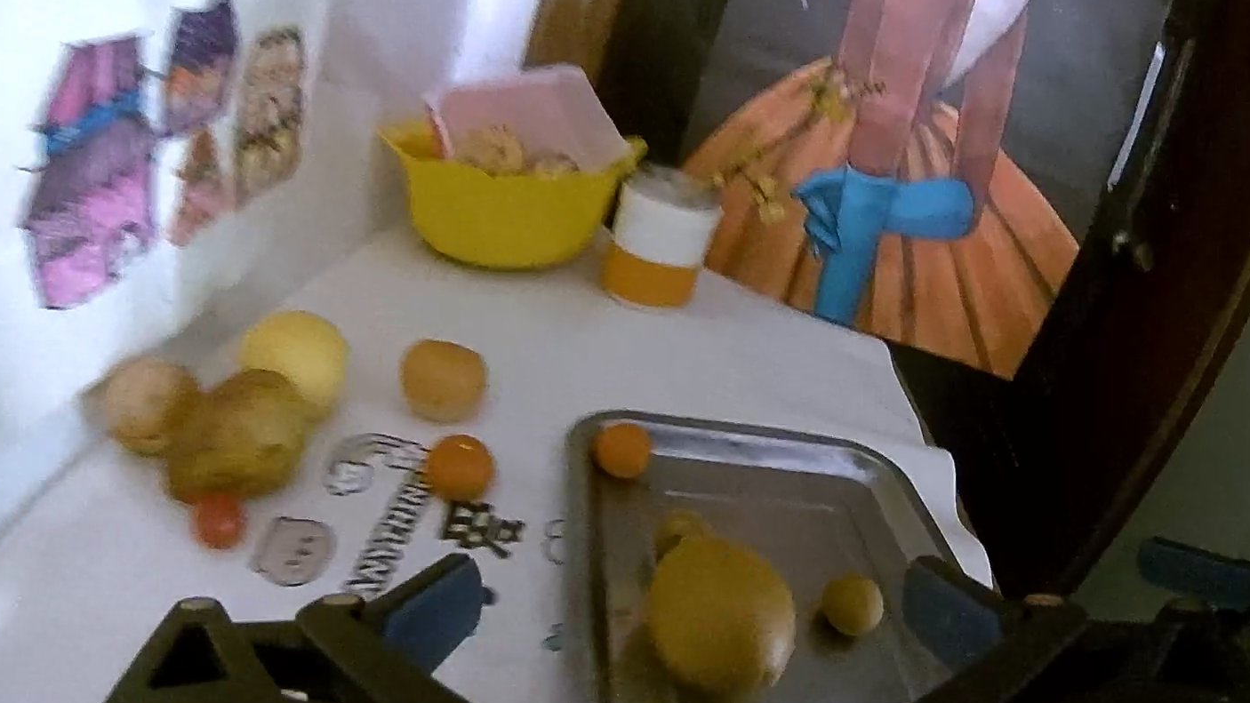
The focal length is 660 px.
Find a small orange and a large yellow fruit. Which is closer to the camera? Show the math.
Small orange: at (620, 451), depth ≈ 33.6 cm
Large yellow fruit: at (719, 613), depth ≈ 22.5 cm
Comparison: 22.5 < 33.6
Closer to the camera: large yellow fruit
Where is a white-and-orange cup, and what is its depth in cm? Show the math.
Pixel: (657, 246)
Endpoints: (633, 304), (682, 171)
Span in pixels = √((682 - 633)² + (304 - 171)²) = 142 px
Physical span ≈ 11.6 cm
Depth = focal length · physical span / span in pixels = 660 · 11.6 / 142 = 53.9 cm
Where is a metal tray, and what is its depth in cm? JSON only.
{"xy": [776, 442], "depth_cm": 39.1}
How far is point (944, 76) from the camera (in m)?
0.743
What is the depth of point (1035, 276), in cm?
87.3
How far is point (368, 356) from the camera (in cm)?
36.5
